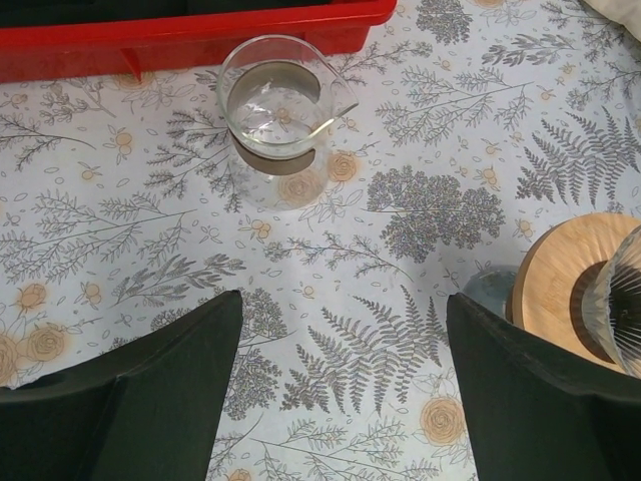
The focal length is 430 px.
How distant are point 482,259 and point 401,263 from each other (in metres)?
0.077

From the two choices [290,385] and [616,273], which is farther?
[290,385]

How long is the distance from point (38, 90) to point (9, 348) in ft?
0.709

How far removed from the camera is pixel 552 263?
241 millimetres

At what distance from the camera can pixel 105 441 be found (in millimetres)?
69

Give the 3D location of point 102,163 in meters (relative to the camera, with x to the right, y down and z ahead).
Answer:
(-0.185, -0.065, 0.380)

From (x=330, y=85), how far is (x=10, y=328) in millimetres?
309

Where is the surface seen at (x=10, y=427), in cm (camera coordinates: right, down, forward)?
(-3.5, 2.1, 5.0)

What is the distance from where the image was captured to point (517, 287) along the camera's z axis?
0.796 ft

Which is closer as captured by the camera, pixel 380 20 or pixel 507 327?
pixel 507 327

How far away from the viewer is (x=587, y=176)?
0.408 metres

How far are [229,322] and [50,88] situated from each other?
0.360 metres

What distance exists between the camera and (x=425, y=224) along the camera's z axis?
38.8 centimetres

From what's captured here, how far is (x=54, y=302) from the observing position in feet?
1.172

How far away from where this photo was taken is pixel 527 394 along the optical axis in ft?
0.266

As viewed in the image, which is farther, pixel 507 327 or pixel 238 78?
pixel 238 78

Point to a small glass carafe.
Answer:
(276, 105)

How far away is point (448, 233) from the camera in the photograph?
0.388 m
